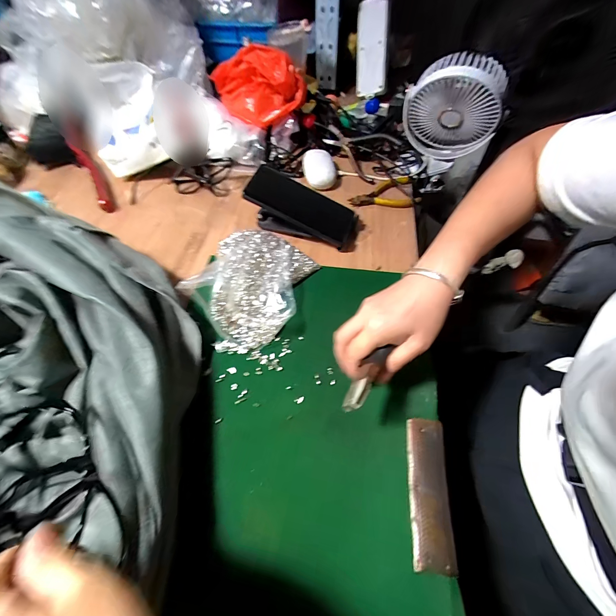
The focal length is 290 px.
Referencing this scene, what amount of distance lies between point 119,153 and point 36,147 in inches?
8.32

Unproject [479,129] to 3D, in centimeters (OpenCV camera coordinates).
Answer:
(29.7, -30.9, 49.9)

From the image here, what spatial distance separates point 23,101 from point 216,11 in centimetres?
50.4

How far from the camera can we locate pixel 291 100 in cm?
55.2

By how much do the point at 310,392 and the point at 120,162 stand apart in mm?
538

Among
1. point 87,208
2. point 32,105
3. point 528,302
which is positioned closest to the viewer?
point 87,208

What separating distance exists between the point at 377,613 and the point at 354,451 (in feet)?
0.38

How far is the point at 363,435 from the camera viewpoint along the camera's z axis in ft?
0.97

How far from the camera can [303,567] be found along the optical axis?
9.47 inches

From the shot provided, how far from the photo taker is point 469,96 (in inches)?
17.70

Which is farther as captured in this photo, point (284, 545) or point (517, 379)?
point (517, 379)

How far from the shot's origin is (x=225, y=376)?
12.99 inches

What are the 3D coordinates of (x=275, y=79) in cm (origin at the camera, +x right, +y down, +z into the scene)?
(-5.8, -40.3, 50.7)

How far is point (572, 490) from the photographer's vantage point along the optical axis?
27.2cm

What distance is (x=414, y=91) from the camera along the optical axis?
0.49 metres

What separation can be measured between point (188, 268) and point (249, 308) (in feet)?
0.43

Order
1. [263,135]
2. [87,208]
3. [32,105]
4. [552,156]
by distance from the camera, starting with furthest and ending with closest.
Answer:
[32,105] > [263,135] > [87,208] > [552,156]

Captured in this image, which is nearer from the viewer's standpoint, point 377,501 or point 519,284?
point 377,501

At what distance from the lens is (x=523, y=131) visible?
32.72 inches

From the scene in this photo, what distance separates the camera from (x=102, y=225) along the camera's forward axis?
1.586 ft

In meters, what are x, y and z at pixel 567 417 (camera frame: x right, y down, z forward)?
(0.202, 0.086, 0.225)

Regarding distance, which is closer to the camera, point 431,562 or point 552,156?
point 431,562

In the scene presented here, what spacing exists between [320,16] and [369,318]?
0.79 metres
